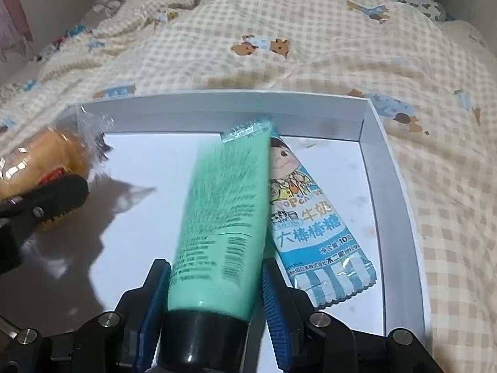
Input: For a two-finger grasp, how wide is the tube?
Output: around 3.6 centimetres
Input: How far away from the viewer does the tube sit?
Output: around 12.0 centimetres
